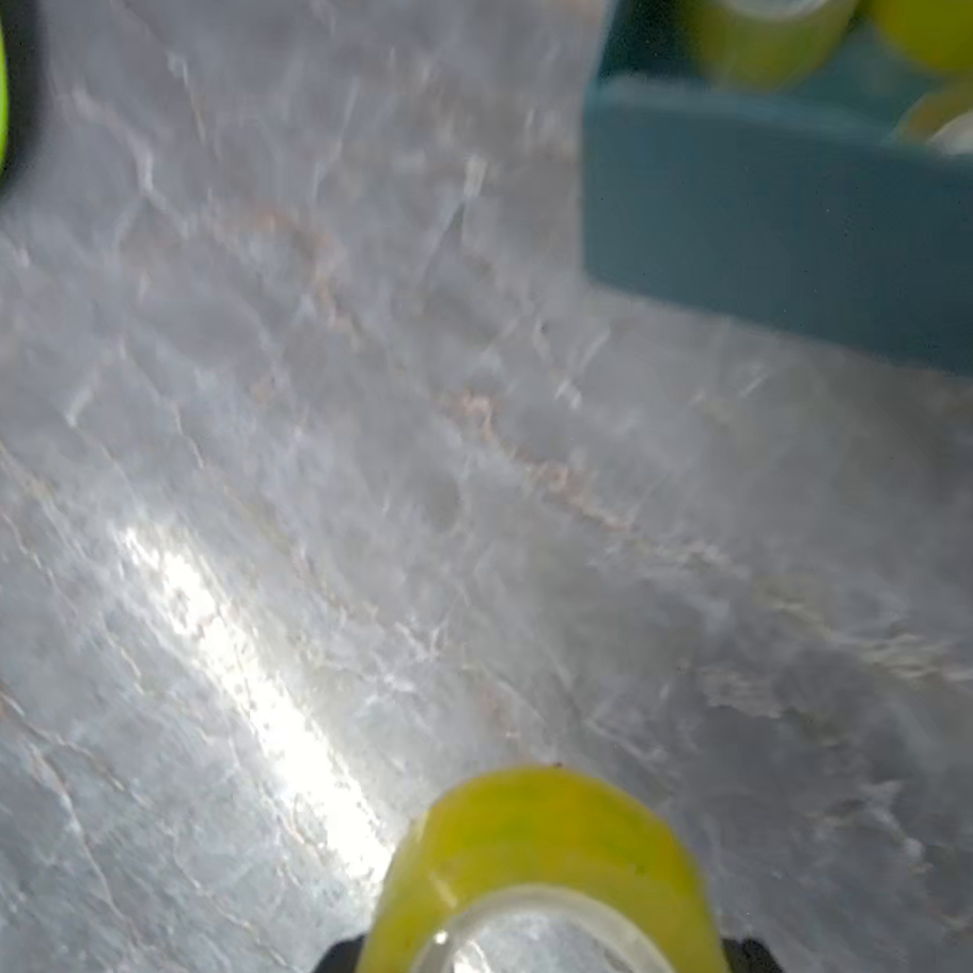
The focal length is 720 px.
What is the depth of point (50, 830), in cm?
17.2
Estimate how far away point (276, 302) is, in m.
0.175
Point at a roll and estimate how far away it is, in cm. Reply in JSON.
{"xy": [763, 34], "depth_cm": 16.0}
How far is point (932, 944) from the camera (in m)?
0.166
